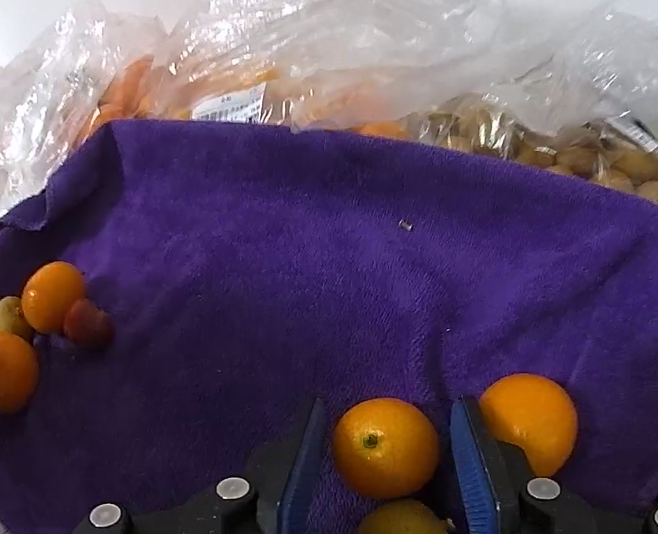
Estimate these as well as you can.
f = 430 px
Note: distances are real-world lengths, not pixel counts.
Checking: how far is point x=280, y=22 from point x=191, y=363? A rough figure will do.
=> 8 inches
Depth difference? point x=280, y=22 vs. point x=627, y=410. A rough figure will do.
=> 5 inches
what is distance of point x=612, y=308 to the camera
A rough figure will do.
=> 5 inches
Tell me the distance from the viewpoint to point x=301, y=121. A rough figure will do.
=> 8 inches
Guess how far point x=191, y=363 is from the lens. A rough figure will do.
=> 6 inches
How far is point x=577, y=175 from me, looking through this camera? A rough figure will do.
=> 7 inches
